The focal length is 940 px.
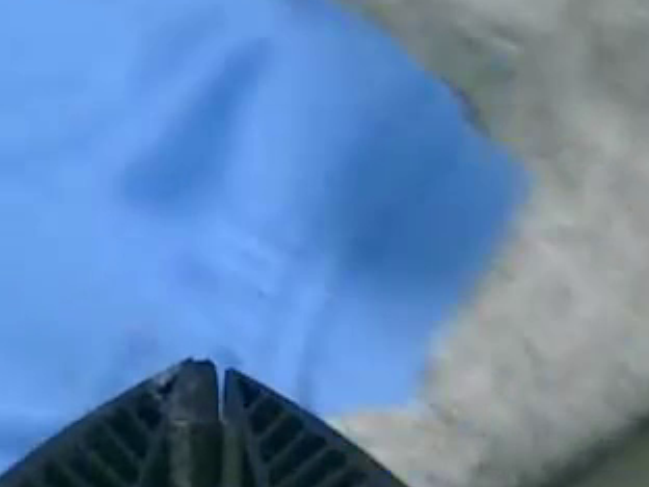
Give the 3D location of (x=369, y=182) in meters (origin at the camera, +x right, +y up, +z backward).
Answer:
(0.008, 0.011, -0.168)

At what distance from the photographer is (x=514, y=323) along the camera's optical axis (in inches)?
7.70

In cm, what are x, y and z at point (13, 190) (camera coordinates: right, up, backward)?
(-5.9, 1.0, -17.5)

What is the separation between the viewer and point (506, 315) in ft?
0.639

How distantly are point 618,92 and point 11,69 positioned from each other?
10.8 centimetres

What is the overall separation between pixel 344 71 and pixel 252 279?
44 mm

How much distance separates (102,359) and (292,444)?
8.8cm

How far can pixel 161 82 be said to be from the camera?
163 mm

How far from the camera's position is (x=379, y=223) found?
17.2 centimetres

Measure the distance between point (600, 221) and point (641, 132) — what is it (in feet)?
0.062

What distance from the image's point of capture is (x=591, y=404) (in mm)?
206

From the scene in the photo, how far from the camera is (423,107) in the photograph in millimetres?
164

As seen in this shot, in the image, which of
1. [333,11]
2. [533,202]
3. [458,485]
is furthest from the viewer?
[458,485]

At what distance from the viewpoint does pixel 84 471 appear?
108mm

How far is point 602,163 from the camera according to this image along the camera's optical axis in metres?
0.179

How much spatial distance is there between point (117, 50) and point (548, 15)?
75mm

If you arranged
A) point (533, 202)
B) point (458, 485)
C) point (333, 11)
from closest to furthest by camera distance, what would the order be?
1. point (333, 11)
2. point (533, 202)
3. point (458, 485)

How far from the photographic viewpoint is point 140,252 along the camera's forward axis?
0.180 m

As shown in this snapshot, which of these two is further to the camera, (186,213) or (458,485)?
(458,485)

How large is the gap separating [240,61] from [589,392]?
104 millimetres

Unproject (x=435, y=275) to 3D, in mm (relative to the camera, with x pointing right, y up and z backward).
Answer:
(21, -6, -179)

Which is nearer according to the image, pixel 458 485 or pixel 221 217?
pixel 221 217
